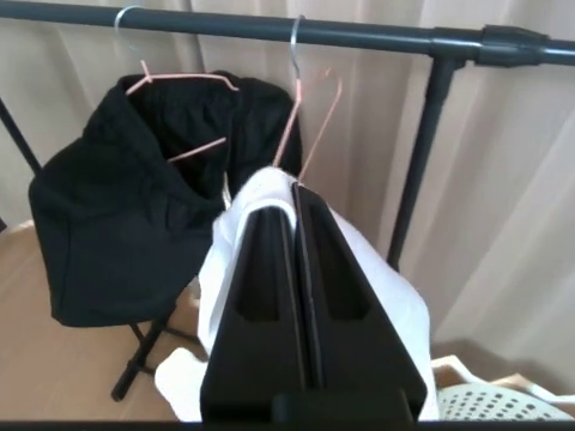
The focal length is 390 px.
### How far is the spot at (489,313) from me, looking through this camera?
1048 mm.

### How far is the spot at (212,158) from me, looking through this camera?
651 mm.

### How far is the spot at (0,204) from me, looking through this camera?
1697 mm.

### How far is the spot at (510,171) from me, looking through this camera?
732 mm.

